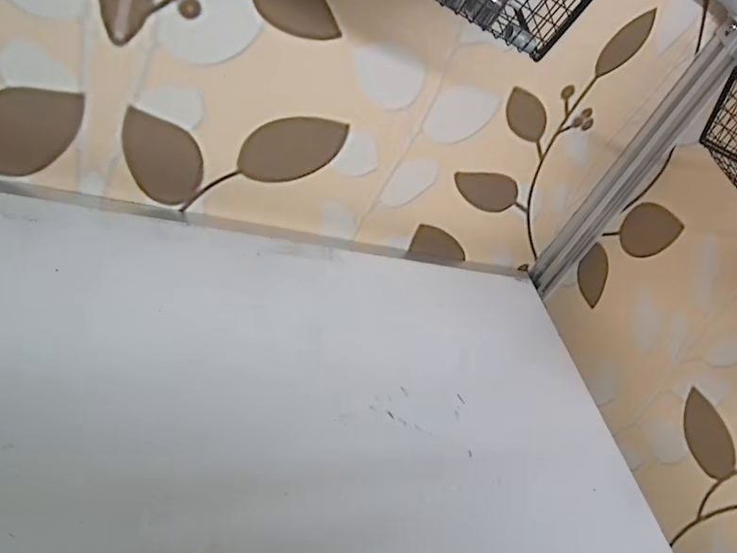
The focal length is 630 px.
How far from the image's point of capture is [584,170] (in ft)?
2.76

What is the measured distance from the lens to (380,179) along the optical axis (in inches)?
29.69

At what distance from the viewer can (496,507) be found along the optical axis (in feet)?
1.92

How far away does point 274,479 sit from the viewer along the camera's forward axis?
1.675ft

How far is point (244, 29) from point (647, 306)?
56.7cm

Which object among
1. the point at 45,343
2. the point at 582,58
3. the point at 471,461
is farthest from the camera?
the point at 582,58

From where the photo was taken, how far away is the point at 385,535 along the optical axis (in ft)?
1.69

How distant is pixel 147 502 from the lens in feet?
1.51

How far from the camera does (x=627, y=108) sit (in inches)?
30.82

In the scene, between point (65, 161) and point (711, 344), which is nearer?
point (65, 161)

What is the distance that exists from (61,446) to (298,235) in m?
0.36

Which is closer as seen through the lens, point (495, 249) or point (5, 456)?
point (5, 456)

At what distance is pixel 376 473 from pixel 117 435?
0.21 meters

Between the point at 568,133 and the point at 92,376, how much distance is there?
1.911 ft

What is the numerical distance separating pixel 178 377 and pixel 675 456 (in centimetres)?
59.6

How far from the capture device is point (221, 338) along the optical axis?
59.1cm

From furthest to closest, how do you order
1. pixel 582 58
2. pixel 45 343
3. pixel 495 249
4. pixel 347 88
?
pixel 495 249 → pixel 582 58 → pixel 347 88 → pixel 45 343

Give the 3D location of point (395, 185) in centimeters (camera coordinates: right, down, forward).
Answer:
(3.8, -9.4, 76.5)

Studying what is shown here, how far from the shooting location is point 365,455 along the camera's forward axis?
0.56 metres

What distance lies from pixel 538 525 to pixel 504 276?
369 millimetres

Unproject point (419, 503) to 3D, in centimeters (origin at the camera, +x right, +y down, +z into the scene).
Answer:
(4.7, 19.3, 55.1)

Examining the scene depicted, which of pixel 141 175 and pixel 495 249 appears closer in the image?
pixel 141 175

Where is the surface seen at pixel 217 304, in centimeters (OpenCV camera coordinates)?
(-13.4, 2.9, 61.8)
